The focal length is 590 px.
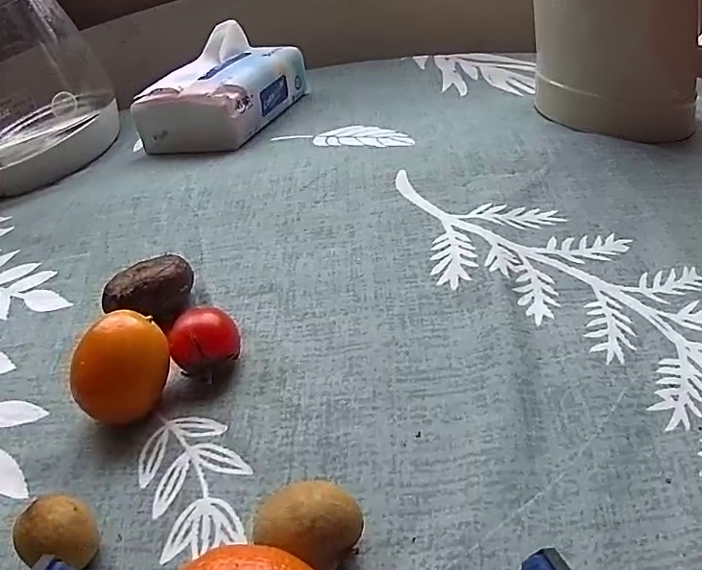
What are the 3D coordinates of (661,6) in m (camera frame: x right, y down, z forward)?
(0.201, -0.190, 0.317)

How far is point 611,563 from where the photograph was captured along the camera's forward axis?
0.439ft

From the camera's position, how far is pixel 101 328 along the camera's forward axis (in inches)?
7.67

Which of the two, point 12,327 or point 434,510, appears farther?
point 12,327

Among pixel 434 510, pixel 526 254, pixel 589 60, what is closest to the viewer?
pixel 434 510

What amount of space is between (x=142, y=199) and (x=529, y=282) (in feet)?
0.785

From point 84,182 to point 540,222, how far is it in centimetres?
32.4

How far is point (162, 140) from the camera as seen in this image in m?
0.435

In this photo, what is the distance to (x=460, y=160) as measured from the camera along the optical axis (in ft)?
1.090

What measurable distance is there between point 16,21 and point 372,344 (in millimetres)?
425

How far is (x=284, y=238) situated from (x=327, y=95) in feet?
0.798

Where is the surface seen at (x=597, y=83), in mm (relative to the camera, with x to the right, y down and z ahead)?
(166, -141, 359)

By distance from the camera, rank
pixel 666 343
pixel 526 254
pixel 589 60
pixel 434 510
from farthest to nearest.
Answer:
1. pixel 589 60
2. pixel 526 254
3. pixel 666 343
4. pixel 434 510

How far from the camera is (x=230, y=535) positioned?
0.158 metres

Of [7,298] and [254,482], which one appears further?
[7,298]

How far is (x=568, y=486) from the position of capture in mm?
157

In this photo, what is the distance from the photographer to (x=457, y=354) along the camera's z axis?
210 mm

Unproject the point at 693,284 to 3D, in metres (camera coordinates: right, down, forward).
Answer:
(0.147, -0.006, 0.225)

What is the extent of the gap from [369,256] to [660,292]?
0.130 metres

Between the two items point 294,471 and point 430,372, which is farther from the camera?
point 430,372

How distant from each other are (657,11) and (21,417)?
1.392 feet

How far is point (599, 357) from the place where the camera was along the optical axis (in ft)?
0.648

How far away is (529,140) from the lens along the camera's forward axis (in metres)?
0.349
